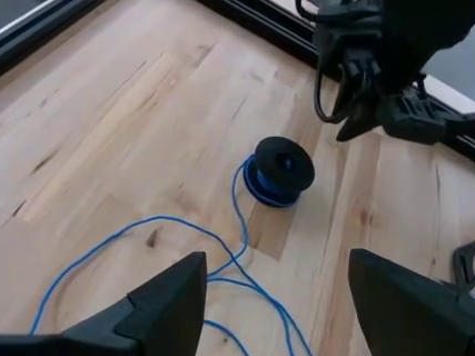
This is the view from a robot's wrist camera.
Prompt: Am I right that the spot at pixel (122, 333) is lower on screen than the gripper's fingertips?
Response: Yes.

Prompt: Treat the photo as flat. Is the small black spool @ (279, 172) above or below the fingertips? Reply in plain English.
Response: In the photo, the small black spool @ (279, 172) is above the fingertips.

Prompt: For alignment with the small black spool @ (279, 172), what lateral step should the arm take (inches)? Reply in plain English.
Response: To line the gripper up with the small black spool @ (279, 172), it needs to move 1.1 in right.

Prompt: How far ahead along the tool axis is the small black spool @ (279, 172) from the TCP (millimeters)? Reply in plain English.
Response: Along the gripper's pointing direction, the small black spool @ (279, 172) lies ahead of the fingertips by 249 mm.

